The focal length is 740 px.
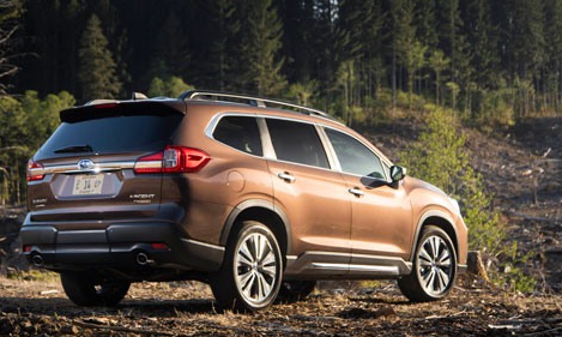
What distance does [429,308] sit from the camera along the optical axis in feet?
25.4

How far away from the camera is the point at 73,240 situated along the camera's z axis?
20.5 feet

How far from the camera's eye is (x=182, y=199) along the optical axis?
19.5ft

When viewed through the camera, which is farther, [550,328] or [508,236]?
[508,236]

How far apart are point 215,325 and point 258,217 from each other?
1.47m

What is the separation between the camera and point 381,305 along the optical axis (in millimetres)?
8101

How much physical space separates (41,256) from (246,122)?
2184 millimetres

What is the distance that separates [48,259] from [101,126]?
4.09ft

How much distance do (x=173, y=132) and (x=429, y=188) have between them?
396 cm

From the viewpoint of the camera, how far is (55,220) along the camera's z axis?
20.9 ft

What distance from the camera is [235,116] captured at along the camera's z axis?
6.74 m

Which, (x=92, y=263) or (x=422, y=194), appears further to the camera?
(x=422, y=194)

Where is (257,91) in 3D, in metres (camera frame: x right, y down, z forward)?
(-2.49, -7.96, 76.40)

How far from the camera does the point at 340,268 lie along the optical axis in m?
7.38

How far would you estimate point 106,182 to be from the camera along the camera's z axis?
6.15 m

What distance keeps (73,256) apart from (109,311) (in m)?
0.79

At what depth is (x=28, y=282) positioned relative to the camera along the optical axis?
11258 millimetres

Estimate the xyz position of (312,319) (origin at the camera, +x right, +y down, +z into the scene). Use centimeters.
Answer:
(26, 127, 628)

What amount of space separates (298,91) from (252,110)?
68.8 meters

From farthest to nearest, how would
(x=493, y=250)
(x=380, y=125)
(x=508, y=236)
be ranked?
(x=380, y=125)
(x=508, y=236)
(x=493, y=250)

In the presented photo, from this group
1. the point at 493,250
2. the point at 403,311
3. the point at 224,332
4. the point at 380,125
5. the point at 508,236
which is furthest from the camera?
the point at 380,125

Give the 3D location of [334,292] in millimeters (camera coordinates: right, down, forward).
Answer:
(753, 1726, 10419)

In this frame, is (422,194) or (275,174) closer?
(275,174)
